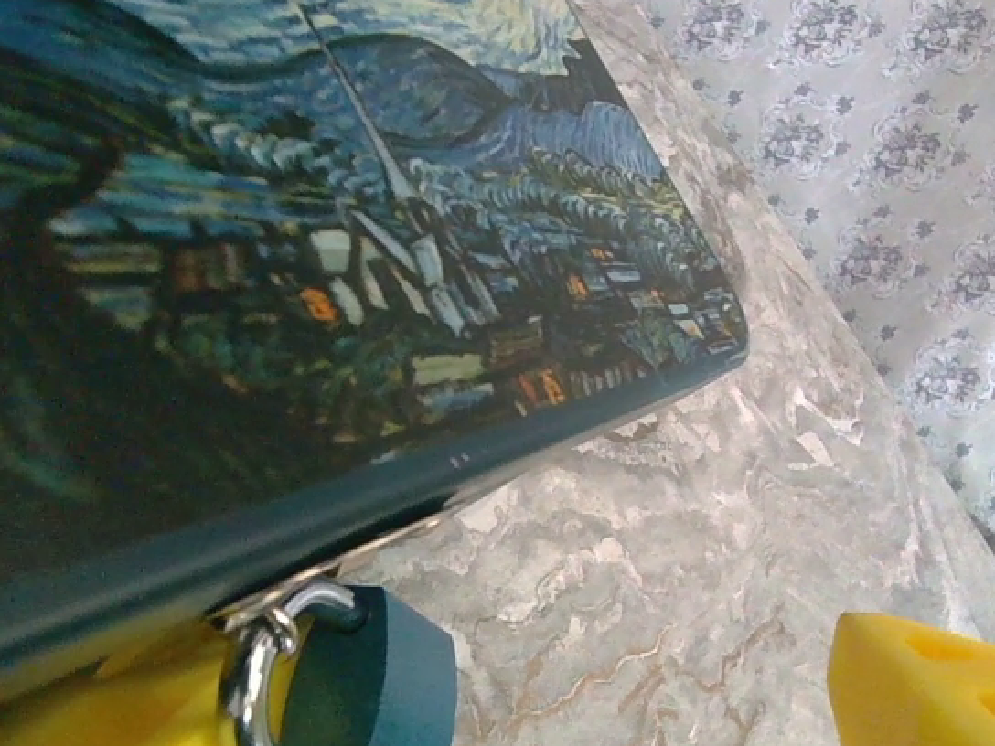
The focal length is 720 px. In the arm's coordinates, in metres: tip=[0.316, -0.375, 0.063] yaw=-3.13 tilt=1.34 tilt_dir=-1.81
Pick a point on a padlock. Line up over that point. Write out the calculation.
Padlock: at (353, 714)
Going straight down, the gripper lands at: (371, 741)
Gap right in the image: about -0.023 m
Gap up in the image: about -0.011 m, ignoring height (the point only appears above the landing spot because of the viewpoint)
Image right, in the arm's axes = (cos(yaw), sin(yaw)) = (cos(-3.13), sin(-3.13)) = (-1.000, -0.012)
Image up, in the arm's axes = (-sin(yaw), cos(yaw)) = (0.012, -1.000)
Move = gap right * image right + gap up * image up = -0.023 * (-1.000, -0.012) + (-0.011) * (0.012, -1.000) = (0.023, 0.011) m
New position = tip + move = (0.316, -0.375) + (0.023, 0.011) = (0.339, -0.364) m
Distance to move = sqrt(0.023^2 + 0.011^2) = 0.025 m
Lined up before moving (within 0.02 m)? 0.025 >= 0.02, so no
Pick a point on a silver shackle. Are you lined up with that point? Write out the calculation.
Silver shackle: at (253, 704)
Going straight down, the gripper lands at: (371, 741)
Gap right in the image: about -0.036 m
Gap up in the image: about -0.015 m, ignoring height (the point only appears above the landing spot because of the viewpoint)
Image right, in the arm's axes = (cos(yaw), sin(yaw)) = (cos(-3.13), sin(-3.13)) = (-1.000, -0.012)
Image up, in the arm's axes = (-sin(yaw), cos(yaw)) = (0.012, -1.000)
Move = gap right * image right + gap up * image up = -0.036 * (-1.000, -0.012) + (-0.015) * (0.012, -1.000) = (0.036, 0.015) m
New position = tip + move = (0.316, -0.375) + (0.036, 0.015) = (0.352, -0.360) m
Distance to move = sqrt(0.036^2 + 0.015^2) = 0.039 m
Lined up (within 0.02 m)? 0.039 >= 0.02, so no
